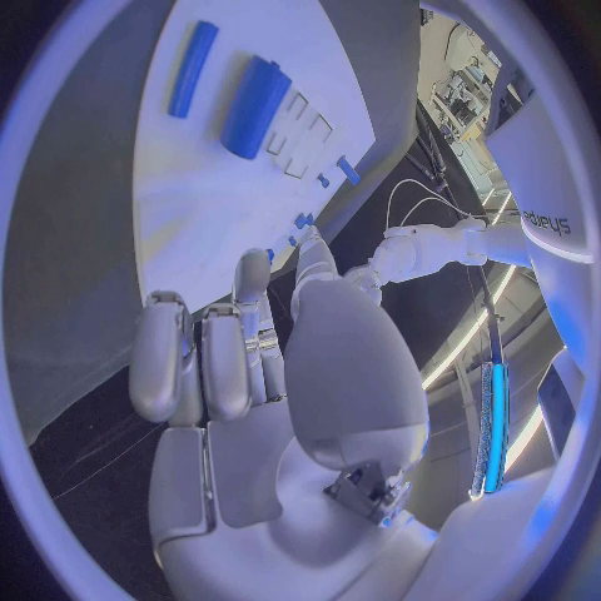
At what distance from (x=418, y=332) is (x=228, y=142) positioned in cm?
123.4

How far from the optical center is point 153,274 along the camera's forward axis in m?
0.156

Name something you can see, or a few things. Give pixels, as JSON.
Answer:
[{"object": "cylinder", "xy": [256, 107]}]

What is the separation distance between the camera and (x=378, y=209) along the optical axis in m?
0.675

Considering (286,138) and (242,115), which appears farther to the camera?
(286,138)

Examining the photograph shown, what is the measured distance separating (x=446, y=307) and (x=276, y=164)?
4.008ft

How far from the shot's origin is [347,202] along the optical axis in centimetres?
50.5

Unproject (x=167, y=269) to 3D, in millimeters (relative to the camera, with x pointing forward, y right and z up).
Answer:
(170, -155, 30)

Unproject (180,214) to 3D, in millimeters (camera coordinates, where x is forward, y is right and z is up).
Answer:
(135, -111, 67)

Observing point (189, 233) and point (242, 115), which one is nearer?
point (242, 115)

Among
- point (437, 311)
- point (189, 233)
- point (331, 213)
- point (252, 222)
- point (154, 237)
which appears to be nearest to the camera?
point (154, 237)

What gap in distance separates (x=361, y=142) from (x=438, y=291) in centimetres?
97.9

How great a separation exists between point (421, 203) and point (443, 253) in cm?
38.5

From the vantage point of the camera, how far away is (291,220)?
31.9cm

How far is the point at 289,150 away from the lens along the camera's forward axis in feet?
0.508

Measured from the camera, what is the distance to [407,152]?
0.536m

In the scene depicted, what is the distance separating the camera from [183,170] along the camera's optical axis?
105 millimetres

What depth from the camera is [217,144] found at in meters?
0.110
